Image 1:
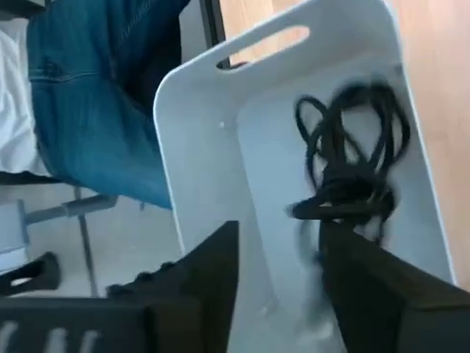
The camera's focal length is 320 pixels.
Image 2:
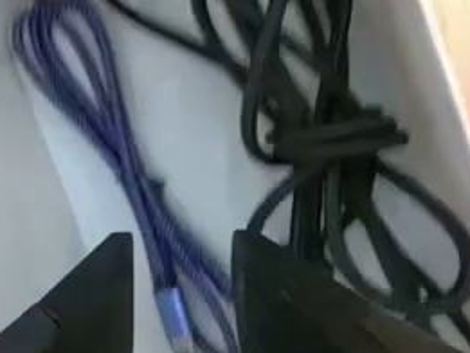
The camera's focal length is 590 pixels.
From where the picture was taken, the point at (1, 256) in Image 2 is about 0.172 m away.
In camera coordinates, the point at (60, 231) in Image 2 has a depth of 0.204 m.
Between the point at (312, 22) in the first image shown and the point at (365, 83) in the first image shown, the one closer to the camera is the point at (312, 22) in the first image shown.
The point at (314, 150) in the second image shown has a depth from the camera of 0.155 m.
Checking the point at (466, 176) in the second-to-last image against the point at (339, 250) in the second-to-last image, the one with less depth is the point at (339, 250) in the second-to-last image.
